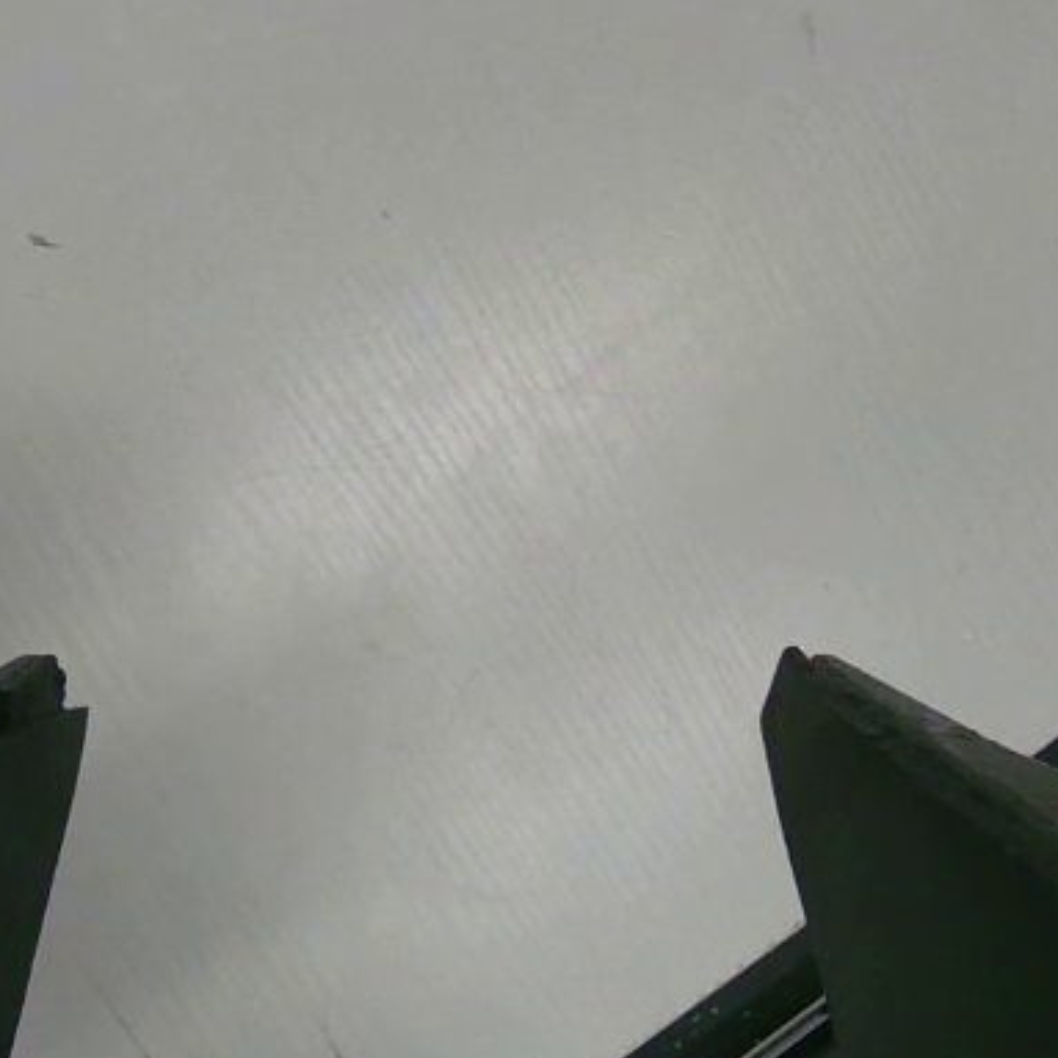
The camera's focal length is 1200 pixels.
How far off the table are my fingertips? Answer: approximately 6.7 in
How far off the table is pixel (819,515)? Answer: approximately 0.0 in
